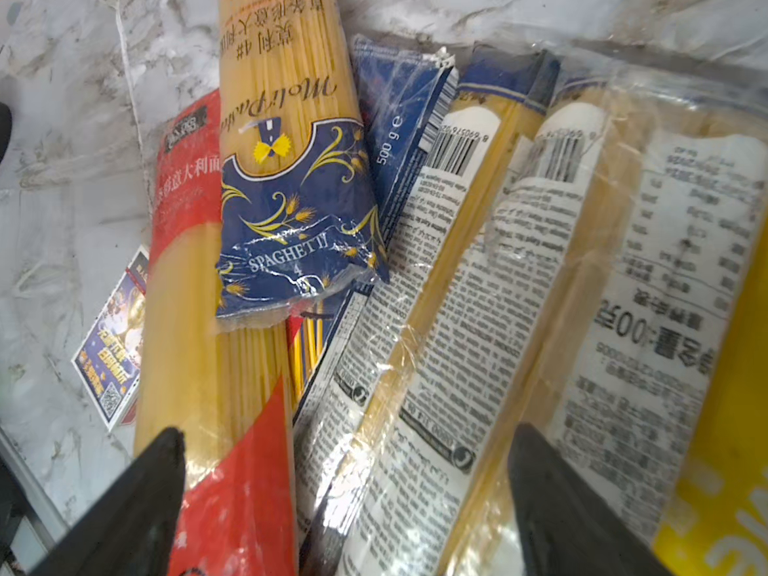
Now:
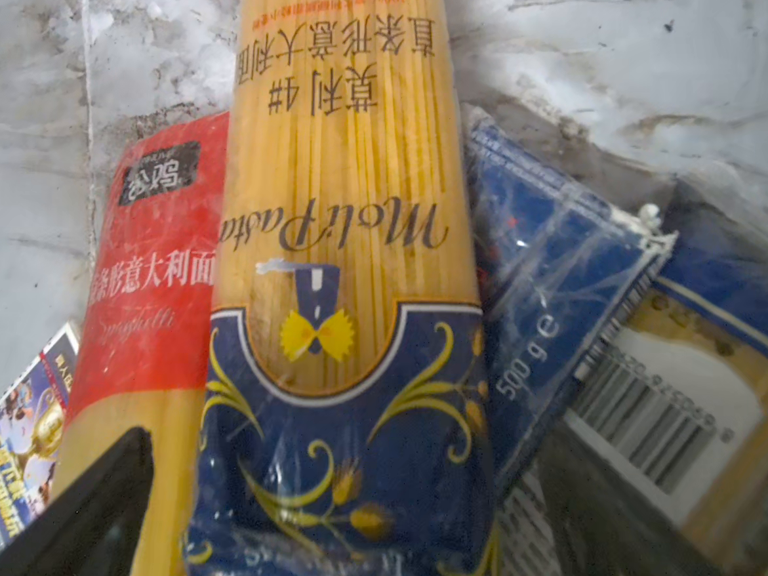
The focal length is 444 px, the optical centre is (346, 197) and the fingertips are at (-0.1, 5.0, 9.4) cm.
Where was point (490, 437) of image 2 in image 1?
[370, 177]
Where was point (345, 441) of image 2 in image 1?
[290, 188]
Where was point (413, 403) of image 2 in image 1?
[322, 162]
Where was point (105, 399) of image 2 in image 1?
[169, 244]
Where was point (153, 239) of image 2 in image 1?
[186, 158]
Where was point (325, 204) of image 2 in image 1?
[271, 91]
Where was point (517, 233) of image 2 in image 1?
[380, 84]
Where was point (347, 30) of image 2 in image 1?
[275, 8]
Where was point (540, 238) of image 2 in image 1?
[389, 81]
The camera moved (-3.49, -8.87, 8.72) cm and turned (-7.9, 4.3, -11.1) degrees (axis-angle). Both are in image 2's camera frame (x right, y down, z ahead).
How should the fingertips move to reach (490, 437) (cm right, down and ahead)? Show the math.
Same point in image 1: (370, 177)
Lens distortion: small
Without the rotation = (370, 177) rotated by (7.9, -4.3, 11.1) degrees = (346, 117)
Parallax in y = 117 - 437 = -320 px
Pixels from centre = 117 - 197 = -80 px
Depth = (focal length · move down - pixels from centre · move ahead) / parallax = (444 · (-8.87) - (-80) · 8.72) / (-320) = (-3938.28 - (-697.6)) / (-320) = -3240.68 / (-320) = 10.1 cm
Right of the camera ≈ 3.3 cm
Down from the camera ≈ 5.1 cm
Offset = (right, down, depth) - fingertips = (3.3, 5.1, 10.1) - (-0.1, 5.0, 9.4) = (3.4, 0.1, 0.7) cm
Is that point where the fingertips would close? maybe
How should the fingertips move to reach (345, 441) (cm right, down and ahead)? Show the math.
Same point in image 1: (290, 188)
Lens distortion: small
Without the rotation = (290, 188) rotated by (7.9, -4.3, 11.1) degrees = (264, 112)
Parallax in y = 112 - 441 = -329 px
Pixels from centre = 112 - 197 = -85 px
Depth = (focal length · move down - pixels from centre · move ahead) / parallax = (444 · (-8.87) - (-85) · 8.72) / (-329) = (-3938.28 - (-741.2)) / (-329) = -3197.08 / (-329) = 9.7 cm
Right of the camera ≈ 0.0 cm
Down from the camera ≈ 5.0 cm
Offset = (right, down, depth) - fingertips = (0.0, 5.0, 9.7) - (-0.1, 5.0, 9.4) = (0.1, 0.0, 0.3) cm
Is that point where the fingertips would close? yes
